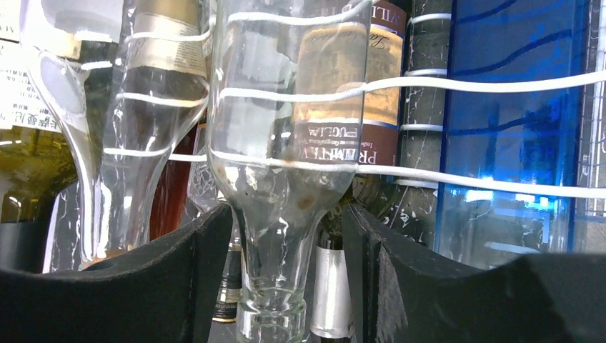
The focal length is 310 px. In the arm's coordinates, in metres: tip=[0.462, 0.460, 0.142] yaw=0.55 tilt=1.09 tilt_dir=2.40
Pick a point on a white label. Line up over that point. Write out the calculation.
White label: pixel (167, 55)
Spot straight below the gripper: (287, 211)
Gap right in the picture ~ -0.044 m
Gap up in the picture ~ 0.074 m
Picture right, in the arm's axes = (cos(yaw), sin(yaw)) = (cos(0.55), sin(0.55)) = (0.853, 0.523)
Picture up, in the arm's axes = (-sin(yaw), cos(yaw)) = (-0.523, 0.853)
Move = gap right * picture right + gap up * picture up = -0.044 * (0.853, 0.523) + 0.074 * (-0.523, 0.853) = (-0.076, 0.040) m
New position = tip + move = (0.462, 0.460) + (-0.076, 0.040) = (0.386, 0.500) m
Length of the move = sqrt((-0.076)**2 + 0.040**2) = 0.086 m
Lined up before moving (within 0.02 m)? 0.086 >= 0.02, so no
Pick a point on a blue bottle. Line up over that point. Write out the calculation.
Blue bottle: pixel (510, 137)
Spot straight below the gripper: (287, 211)
Gap right in the picture ~ 0.108 m
Gap up in the picture ~ 0.050 m
Picture right, in the arm's axes = (cos(yaw), sin(yaw)) = (cos(0.55), sin(0.55)) = (0.853, 0.523)
Picture up, in the arm's axes = (-sin(yaw), cos(yaw)) = (-0.523, 0.853)
Move = gap right * picture right + gap up * picture up = 0.108 * (0.853, 0.523) + 0.050 * (-0.523, 0.853) = (0.066, 0.099) m
New position = tip + move = (0.462, 0.460) + (0.066, 0.099) = (0.528, 0.559) m
Length of the move = sqrt(0.066**2 + 0.099**2) = 0.119 m
Lined up before moving (within 0.02 m)? 0.119 >= 0.02, so no
